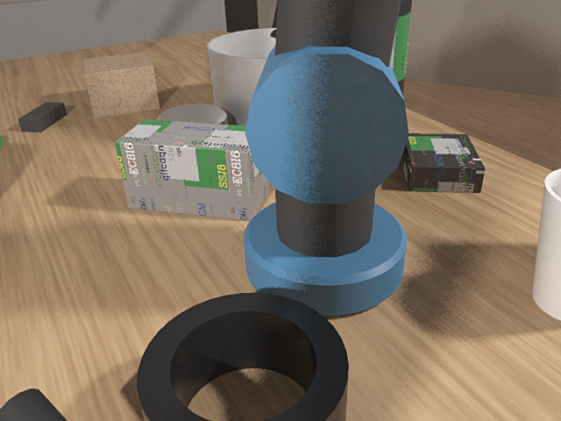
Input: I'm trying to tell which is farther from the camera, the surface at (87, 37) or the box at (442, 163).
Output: The surface at (87, 37) lies farther out.
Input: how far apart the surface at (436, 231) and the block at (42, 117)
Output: ~52.6 cm
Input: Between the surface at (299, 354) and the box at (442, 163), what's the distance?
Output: Close to 28.3 cm.
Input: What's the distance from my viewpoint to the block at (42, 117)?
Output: 68.0 cm from the camera.
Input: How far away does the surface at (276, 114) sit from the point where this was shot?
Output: It's about 29.6 cm away.
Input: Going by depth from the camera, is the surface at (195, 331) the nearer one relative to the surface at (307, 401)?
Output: no
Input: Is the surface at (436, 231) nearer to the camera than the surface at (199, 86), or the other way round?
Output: It looks like the surface at (436, 231) is nearer.
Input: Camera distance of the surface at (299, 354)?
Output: 29.8 cm, roughly.
